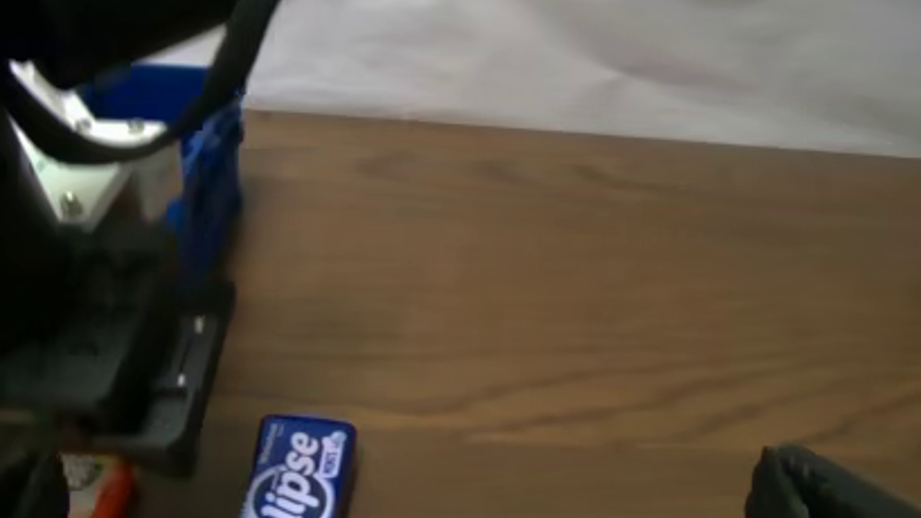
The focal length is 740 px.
Q1. Looking at the gripper, is the blue pack off to its left or its right? Tell me briefly.
A1. Left.

Q2. Robot, how far up or down in your own frame do you need to shift to line up with the blue pack? Roughly is fine. Answer in a sentence.
A2. You need 0.14 m down.

Q3. Depth reading at the blue pack? Roughly is fine. Tell me briefly.
A3. Somewhere near 0.26 m.

